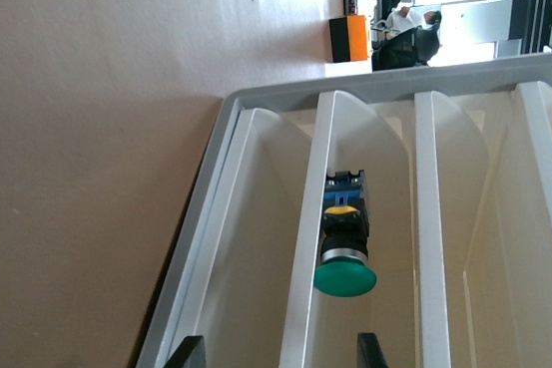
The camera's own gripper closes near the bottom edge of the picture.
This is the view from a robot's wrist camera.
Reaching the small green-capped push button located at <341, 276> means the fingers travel 3.1 cm to the right, 1.5 cm up and 6.6 cm forward.
